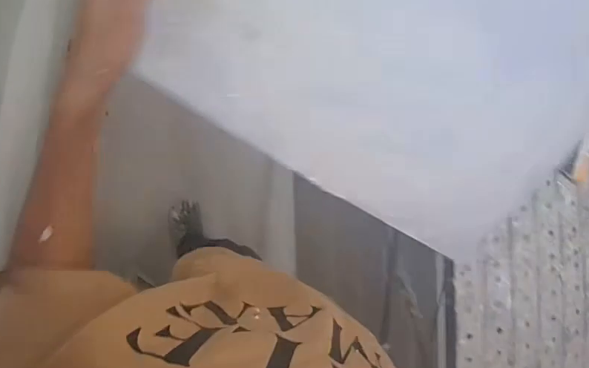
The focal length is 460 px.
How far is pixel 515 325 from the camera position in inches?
30.96

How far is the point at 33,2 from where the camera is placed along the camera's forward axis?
0.90 m

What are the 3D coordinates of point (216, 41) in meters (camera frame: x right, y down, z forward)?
(-0.064, -0.113, 0.350)

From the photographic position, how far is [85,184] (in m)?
0.39

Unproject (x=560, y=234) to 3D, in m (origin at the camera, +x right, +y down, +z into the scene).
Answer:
(0.537, 0.120, 0.818)

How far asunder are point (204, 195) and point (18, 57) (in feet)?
2.76

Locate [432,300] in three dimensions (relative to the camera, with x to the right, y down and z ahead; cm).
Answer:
(24.3, 21.6, 77.7)

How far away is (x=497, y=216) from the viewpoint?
457 mm

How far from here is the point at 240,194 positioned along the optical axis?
154.8 cm

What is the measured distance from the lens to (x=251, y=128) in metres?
0.40

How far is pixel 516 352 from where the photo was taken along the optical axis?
77.8 cm

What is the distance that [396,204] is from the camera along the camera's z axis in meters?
0.45

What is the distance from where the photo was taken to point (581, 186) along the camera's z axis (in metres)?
0.83
